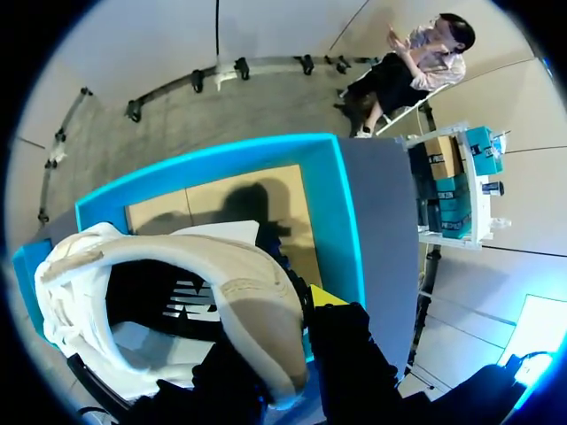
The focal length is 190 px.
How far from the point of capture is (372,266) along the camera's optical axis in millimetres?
401

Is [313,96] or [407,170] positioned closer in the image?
[407,170]

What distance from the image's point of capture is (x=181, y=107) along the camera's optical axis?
0.908m

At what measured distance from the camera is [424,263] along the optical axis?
1545mm

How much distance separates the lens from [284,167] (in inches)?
12.91

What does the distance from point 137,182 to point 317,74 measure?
1542 mm

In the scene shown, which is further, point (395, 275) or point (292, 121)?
point (292, 121)

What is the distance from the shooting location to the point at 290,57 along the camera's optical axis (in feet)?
3.586

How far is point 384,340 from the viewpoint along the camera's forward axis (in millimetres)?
435

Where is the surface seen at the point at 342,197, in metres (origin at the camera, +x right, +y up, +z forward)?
(0.057, 0.024, 0.221)

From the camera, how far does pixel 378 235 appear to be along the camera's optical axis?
403 mm

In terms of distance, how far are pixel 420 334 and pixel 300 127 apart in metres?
2.450

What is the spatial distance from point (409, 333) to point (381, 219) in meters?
0.464

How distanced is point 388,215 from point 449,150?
104.0 cm

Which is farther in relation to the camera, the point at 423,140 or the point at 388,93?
the point at 423,140

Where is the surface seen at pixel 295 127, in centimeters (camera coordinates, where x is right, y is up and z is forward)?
(-0.3, 60.2, 113.3)

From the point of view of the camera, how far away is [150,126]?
85.0 centimetres
